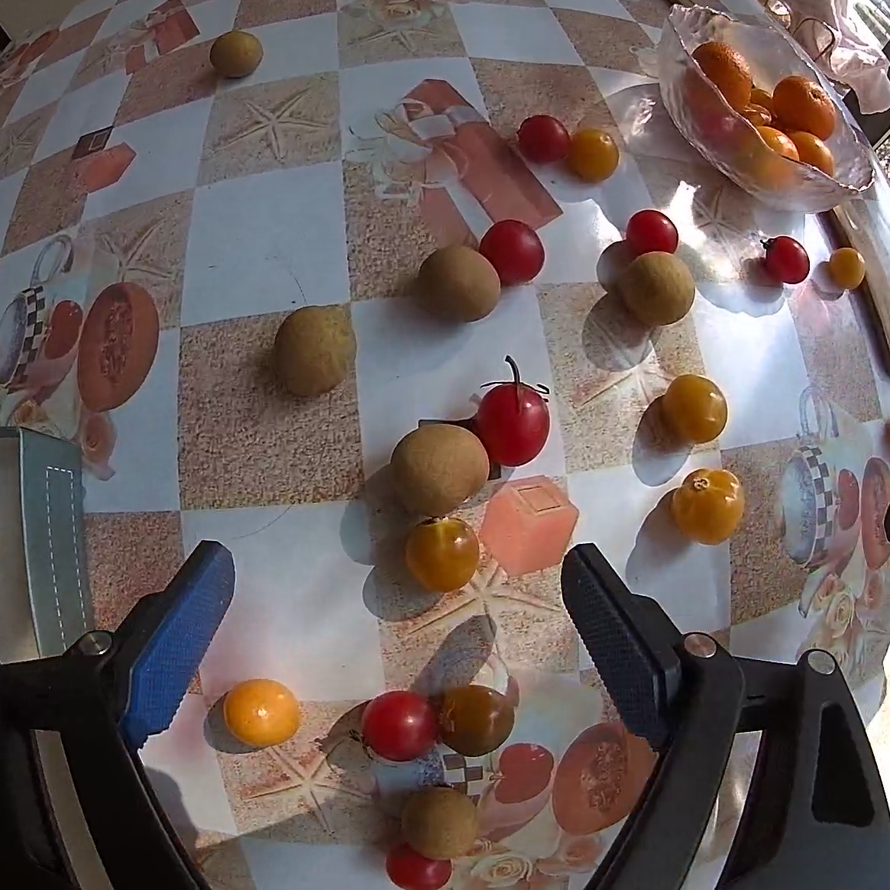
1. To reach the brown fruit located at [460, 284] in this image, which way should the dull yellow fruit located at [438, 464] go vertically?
up
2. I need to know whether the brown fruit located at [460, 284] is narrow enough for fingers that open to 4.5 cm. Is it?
Yes
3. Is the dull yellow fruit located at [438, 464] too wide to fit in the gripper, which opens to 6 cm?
No
